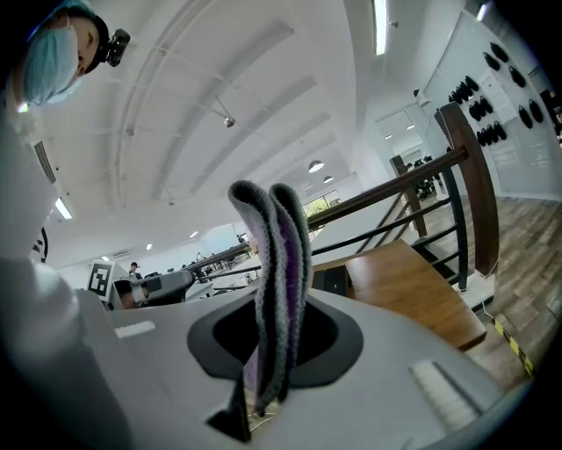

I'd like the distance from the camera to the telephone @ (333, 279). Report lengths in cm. 47 cm
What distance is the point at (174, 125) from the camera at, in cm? 224 cm
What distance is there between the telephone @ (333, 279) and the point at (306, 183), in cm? 731 cm
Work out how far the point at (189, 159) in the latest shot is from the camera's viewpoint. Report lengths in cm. 346 cm
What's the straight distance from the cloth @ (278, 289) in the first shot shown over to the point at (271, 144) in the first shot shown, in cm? 517 cm
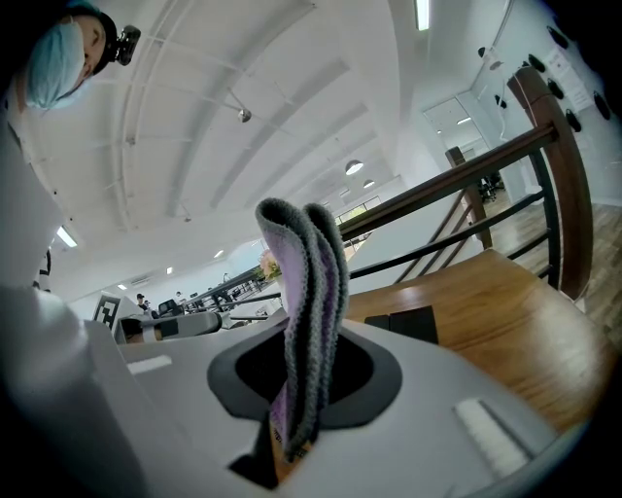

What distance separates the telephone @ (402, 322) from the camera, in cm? 23 cm
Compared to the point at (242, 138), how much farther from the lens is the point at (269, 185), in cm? 224 cm
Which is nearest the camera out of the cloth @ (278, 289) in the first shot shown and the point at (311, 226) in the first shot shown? The cloth @ (278, 289) in the first shot shown
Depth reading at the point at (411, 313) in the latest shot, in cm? 23 cm
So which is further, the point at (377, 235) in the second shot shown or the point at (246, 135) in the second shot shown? The point at (246, 135) in the second shot shown
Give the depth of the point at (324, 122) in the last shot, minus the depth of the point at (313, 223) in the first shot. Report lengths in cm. 250 cm
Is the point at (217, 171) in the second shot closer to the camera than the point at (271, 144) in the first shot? Yes
